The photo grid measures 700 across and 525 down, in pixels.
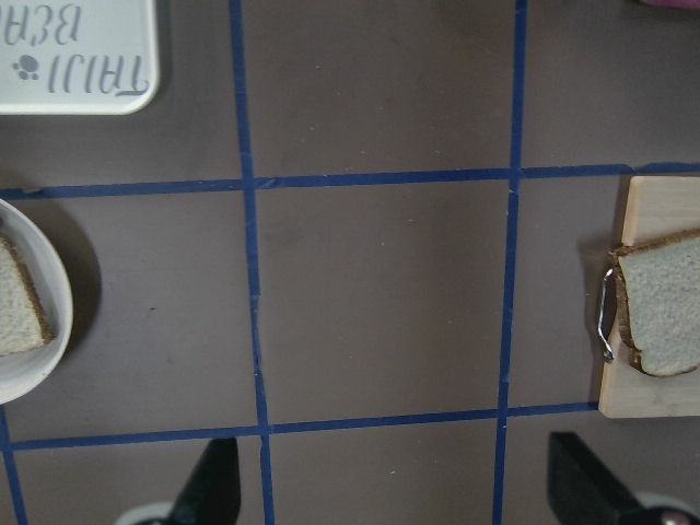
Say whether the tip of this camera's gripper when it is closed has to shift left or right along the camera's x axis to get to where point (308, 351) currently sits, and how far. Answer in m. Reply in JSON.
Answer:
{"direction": "left", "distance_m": 0.056}

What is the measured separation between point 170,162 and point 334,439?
30.5cm

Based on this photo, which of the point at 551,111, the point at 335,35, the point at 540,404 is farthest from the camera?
the point at 540,404

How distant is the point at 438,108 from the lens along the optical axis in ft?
1.444

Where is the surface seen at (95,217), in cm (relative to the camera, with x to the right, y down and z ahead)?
(-22.7, -3.7, 44.0)

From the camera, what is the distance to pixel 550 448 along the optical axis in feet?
0.471

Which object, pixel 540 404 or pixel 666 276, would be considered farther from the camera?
pixel 540 404

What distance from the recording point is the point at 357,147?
0.442 metres

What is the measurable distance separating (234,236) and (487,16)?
288 mm

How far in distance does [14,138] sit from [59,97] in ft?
0.172

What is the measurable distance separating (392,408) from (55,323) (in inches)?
12.58

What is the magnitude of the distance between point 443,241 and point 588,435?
26.5 centimetres

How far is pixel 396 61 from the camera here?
0.429m

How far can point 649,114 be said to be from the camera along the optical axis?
17.91 inches

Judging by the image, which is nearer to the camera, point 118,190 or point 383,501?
point 118,190

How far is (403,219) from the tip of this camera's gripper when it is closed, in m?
0.317

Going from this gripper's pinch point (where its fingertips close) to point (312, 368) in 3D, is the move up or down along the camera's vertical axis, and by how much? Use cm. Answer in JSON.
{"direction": "down", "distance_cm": 4.5}

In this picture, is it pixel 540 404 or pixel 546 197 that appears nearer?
pixel 546 197

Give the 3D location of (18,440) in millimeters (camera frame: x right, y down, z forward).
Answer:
(-324, 174, 481)

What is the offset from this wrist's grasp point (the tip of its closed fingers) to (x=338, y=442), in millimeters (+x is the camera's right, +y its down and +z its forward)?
(-29, 123, 346)

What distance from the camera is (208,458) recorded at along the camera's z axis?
0.428 ft

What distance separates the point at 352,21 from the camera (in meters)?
0.419

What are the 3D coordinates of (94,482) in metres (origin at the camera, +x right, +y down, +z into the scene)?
(-0.258, 0.221, 0.497)

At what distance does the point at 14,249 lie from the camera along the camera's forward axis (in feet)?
1.404

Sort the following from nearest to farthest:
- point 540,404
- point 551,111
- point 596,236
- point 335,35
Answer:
point 335,35 < point 551,111 < point 596,236 < point 540,404

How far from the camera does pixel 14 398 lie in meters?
0.444

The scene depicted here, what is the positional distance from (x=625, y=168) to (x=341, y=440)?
374 mm
